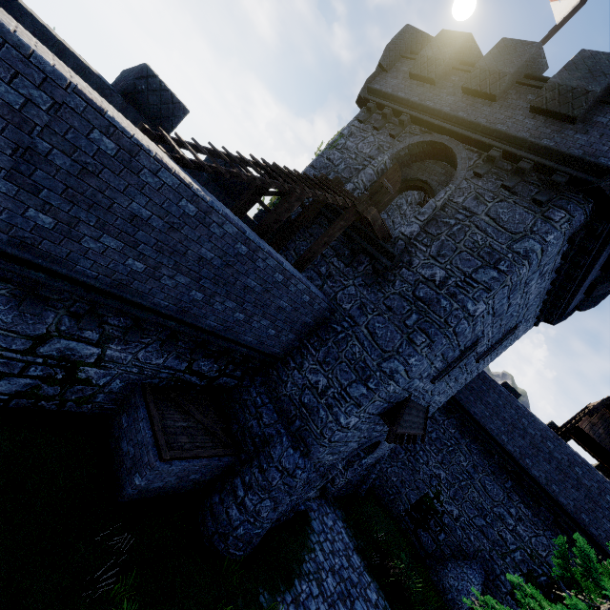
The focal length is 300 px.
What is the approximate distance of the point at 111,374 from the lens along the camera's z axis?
7.82m

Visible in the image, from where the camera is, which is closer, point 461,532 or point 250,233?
point 250,233

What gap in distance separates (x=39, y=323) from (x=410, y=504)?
71.2 feet

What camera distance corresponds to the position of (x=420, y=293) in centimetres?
935

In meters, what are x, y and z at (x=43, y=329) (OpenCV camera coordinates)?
(-5.28, 0.49, 6.16)

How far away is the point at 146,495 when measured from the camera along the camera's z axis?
7855mm

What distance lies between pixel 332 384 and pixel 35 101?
29.0 ft

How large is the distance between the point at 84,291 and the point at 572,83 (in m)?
13.1

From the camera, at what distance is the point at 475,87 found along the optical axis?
1013 cm

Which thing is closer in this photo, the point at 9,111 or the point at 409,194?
the point at 9,111

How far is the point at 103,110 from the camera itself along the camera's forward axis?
13.6 ft

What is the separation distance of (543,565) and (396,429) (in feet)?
46.9

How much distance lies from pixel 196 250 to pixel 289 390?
19.6ft

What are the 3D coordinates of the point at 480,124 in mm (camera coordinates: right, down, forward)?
(5662, -5815, 9820)

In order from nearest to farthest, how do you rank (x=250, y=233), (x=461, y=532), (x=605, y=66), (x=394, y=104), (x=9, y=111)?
1. (x=9, y=111)
2. (x=250, y=233)
3. (x=605, y=66)
4. (x=394, y=104)
5. (x=461, y=532)

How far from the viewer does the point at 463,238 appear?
9305 mm

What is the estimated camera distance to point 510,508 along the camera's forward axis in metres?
17.1

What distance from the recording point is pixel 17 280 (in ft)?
17.6

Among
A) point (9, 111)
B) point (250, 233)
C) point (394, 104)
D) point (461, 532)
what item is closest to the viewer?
point (9, 111)

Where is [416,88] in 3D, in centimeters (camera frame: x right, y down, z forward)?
(433, -838, 1179)

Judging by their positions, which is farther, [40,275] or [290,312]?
[290,312]

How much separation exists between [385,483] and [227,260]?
20091mm

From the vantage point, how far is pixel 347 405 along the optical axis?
363 inches
